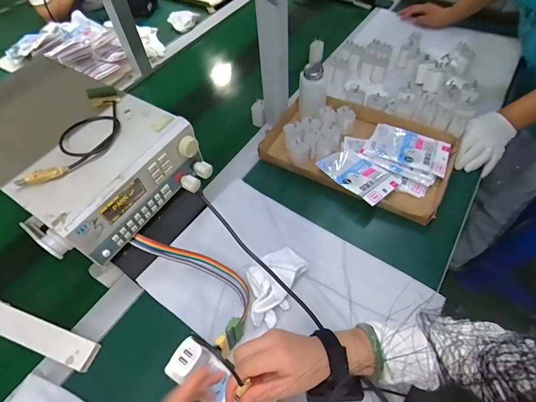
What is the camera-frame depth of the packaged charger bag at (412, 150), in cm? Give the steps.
Edges: (368, 140), (447, 165)
Real size across the line of sight ≈ 16.7 cm
Size in the image = √((447 − 368)² + (165 − 140)²) = 83 px
Focal length ≈ 320 px
Distance = focal length × real size / size in the image = 320 × 16.7 / 83 = 64.4 cm
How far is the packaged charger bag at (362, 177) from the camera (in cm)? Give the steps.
Edges: (328, 156), (388, 194)
Real size across the line of sight ≈ 13.7 cm
Size in the image = √((388 − 328)² + (194 − 156)²) = 71 px
Distance = focal length × real size / size in the image = 320 × 13.7 / 71 = 61.7 cm
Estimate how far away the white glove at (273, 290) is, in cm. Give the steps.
Edges: (289, 247), (253, 325)
Real size across the line of sight ≈ 13.5 cm
Size in the image = √((289 − 253)² + (325 − 247)²) = 86 px
Distance = focal length × real size / size in the image = 320 × 13.5 / 86 = 50.2 cm
